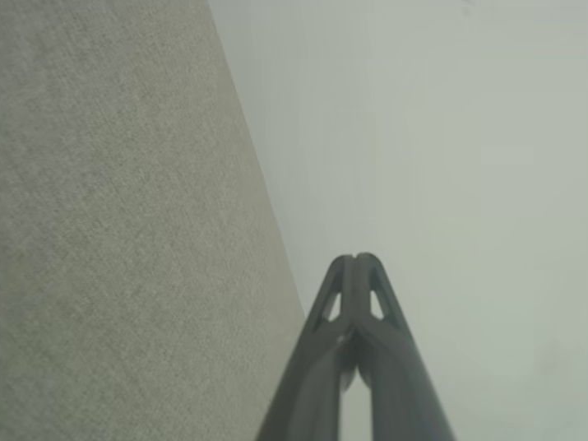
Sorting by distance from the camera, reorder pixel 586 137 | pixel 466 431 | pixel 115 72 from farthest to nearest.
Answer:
pixel 466 431 → pixel 586 137 → pixel 115 72

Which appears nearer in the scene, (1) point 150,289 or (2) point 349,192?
(1) point 150,289

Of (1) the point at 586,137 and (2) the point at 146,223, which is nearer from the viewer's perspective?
(2) the point at 146,223

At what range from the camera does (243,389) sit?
30.4 centimetres

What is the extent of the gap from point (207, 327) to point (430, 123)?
0.446 m

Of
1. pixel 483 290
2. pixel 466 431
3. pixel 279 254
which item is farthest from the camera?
pixel 466 431

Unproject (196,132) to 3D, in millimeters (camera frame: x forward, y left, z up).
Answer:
(281, 61, 58)

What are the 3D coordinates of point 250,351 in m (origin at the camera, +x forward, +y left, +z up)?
(0.320, 0.033, -0.101)

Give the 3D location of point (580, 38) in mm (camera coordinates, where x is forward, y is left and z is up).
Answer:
(464, -367, 240)

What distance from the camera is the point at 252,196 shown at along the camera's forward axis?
0.357m

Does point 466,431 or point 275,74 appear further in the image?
point 466,431

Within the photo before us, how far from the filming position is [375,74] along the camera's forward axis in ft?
1.809

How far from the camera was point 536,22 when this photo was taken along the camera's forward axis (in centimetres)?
46.9

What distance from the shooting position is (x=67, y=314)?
177mm

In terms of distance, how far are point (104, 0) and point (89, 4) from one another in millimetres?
11

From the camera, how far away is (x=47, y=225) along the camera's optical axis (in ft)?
0.566

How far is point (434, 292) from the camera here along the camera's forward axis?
2.416ft

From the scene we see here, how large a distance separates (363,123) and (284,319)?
1.080 ft

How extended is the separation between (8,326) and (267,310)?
0.224 meters

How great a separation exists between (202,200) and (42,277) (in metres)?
0.120

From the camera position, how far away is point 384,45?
530mm

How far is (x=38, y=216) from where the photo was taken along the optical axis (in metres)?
0.169

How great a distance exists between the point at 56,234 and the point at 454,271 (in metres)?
0.657
